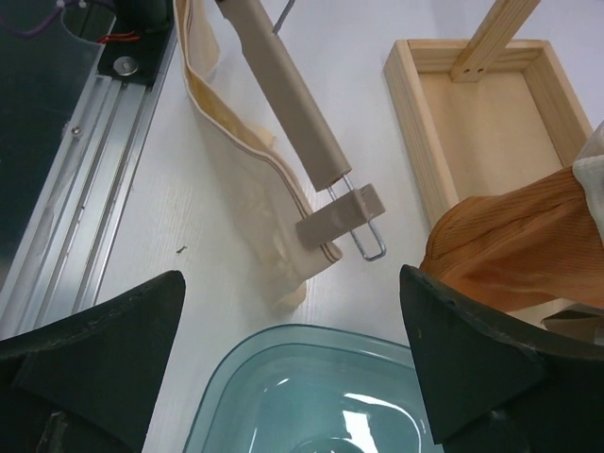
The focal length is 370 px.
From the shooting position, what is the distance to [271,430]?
351 mm

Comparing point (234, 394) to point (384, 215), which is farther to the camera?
point (384, 215)

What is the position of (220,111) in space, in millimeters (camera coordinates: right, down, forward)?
(-58, -81, 257)

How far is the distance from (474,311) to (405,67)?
450 millimetres

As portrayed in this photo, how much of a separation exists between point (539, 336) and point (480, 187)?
0.45 metres

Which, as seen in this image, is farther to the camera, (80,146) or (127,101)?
(127,101)

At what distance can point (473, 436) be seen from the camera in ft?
0.28

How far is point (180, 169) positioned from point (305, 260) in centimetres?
25.5

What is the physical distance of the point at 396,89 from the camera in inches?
19.66

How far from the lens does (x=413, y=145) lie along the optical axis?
471 millimetres

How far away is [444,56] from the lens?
0.51 metres

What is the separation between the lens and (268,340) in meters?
0.31

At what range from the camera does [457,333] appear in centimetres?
9.3

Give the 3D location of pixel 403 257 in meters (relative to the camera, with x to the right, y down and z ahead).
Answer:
(0.116, 0.033, 0.436)

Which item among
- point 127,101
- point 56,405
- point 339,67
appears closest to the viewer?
point 56,405

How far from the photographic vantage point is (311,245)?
24.0 cm

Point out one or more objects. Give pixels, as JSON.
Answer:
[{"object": "beige underwear", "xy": [237, 180]}, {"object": "orange-brown underwear", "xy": [519, 245]}]

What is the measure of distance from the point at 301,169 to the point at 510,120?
0.32 metres
